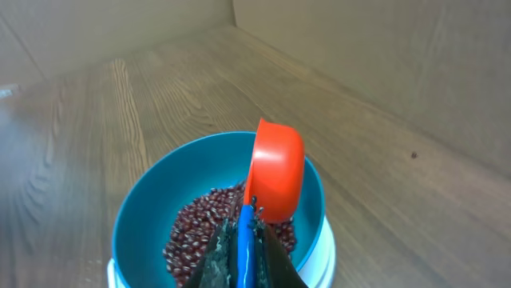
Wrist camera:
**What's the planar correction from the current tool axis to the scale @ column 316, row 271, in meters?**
It's 0.052 m to the right and 0.115 m down.

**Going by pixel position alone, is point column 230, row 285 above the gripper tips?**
No.

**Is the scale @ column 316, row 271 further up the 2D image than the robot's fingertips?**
No.

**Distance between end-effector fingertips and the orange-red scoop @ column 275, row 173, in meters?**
It's 0.052 m.

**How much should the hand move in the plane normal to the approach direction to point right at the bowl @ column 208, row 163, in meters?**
The sideways and vertical offset from the gripper's axis to the bowl @ column 208, row 163 is 0.050 m to the left and 0.066 m down.

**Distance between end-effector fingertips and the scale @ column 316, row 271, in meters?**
It's 0.150 m.

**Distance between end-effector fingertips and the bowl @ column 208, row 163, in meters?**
It's 0.194 m.

